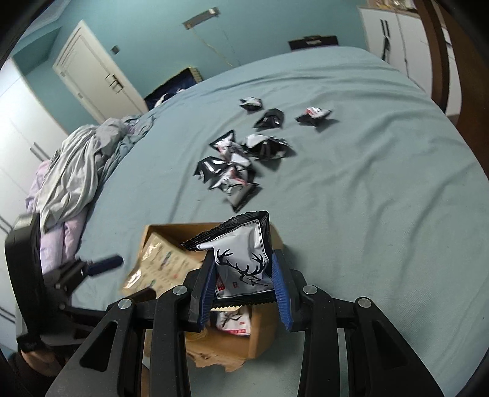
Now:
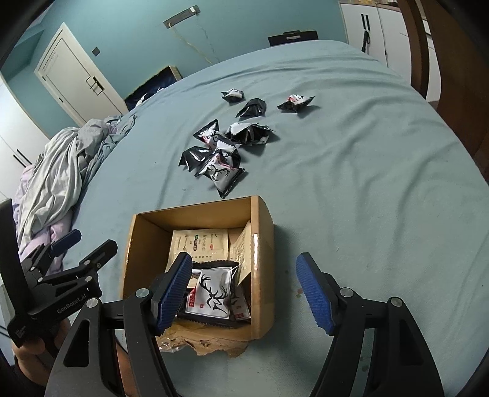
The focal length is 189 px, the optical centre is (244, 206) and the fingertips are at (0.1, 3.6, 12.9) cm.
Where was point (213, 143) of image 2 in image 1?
[229, 154]
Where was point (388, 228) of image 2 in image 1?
[396, 258]
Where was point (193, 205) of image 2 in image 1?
[203, 223]
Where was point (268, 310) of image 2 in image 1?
[268, 331]
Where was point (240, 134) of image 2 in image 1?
[256, 147]
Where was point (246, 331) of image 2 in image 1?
[245, 347]
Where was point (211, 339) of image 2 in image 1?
[211, 353]
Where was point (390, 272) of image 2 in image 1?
[392, 302]
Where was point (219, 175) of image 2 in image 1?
[233, 190]
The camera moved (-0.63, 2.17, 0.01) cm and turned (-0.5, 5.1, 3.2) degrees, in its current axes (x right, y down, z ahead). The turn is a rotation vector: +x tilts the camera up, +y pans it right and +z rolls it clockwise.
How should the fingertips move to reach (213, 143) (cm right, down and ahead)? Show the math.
Same point in image 1: (229, 154)
Lens distortion: too large to triangulate
Depth: about 33.3 cm
Right of the camera: about -5.7 cm
Down from the camera: about -11.8 cm
From the fingertips = (right, down, depth) - fingertips = (-5.7, -11.8, 33.3) - (0.1, 3.6, 12.9) = (-5.8, -15.4, 20.4) cm
Between the fingers? no
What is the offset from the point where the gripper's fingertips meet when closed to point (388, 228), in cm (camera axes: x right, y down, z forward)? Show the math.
Same point in image 1: (396, 258)
Lens distortion: too large to triangulate
Depth: about 17.4 cm
Right of the camera: about 17.1 cm
Down from the camera: about 2.5 cm
From the fingertips = (right, down, depth) - fingertips = (17.1, 2.5, 17.4) - (0.1, 3.6, 12.9) = (17.0, -1.1, 4.5) cm
Between the fingers? no
